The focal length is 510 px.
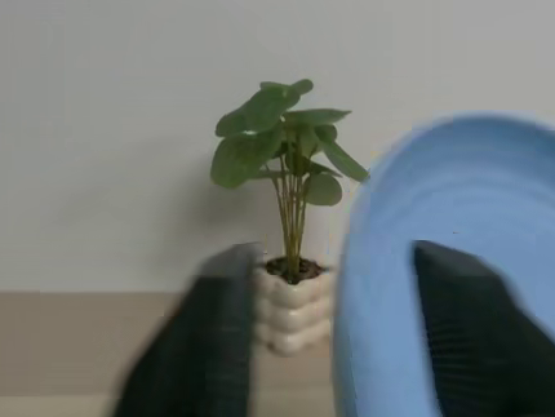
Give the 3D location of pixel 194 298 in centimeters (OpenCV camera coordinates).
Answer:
(-1.4, 1.5, 8.3)

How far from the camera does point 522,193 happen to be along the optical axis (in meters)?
0.205

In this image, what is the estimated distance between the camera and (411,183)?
0.522 feet

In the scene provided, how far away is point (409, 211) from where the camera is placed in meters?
0.157

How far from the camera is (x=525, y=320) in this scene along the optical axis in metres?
0.074

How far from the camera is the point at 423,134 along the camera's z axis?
6.32 inches

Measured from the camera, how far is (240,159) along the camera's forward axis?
0.495m

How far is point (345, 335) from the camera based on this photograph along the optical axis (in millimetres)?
98

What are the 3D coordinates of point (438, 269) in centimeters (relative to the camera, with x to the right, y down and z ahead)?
(2.8, 1.0, 8.7)

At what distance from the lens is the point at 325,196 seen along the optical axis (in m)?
0.548

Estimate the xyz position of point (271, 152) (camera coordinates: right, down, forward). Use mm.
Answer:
(-5, -53, 490)

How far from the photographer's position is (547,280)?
0.196 metres

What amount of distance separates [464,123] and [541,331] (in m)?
0.116
